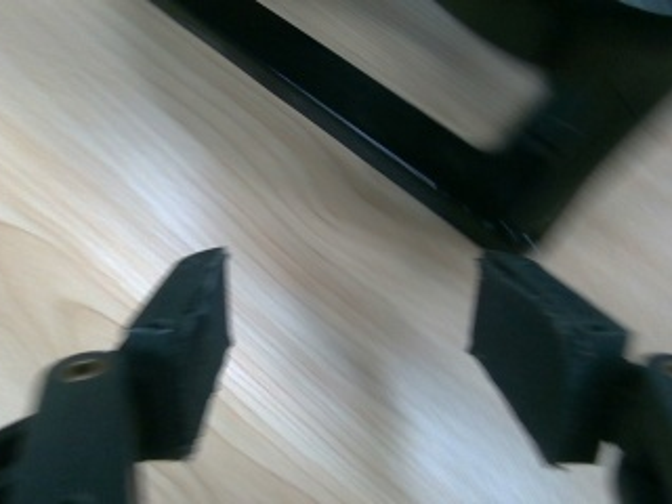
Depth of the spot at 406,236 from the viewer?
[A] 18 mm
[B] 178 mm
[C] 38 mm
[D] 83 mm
[B]

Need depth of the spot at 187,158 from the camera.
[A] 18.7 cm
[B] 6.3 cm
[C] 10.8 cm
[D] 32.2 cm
[A]

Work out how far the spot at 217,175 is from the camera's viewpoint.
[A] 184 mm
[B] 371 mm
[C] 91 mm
[A]

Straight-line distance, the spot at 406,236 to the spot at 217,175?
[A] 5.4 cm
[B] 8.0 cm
[B]

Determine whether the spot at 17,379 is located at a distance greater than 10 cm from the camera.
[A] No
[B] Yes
[B]

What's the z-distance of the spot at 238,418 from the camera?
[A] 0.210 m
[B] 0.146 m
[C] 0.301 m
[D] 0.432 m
[B]

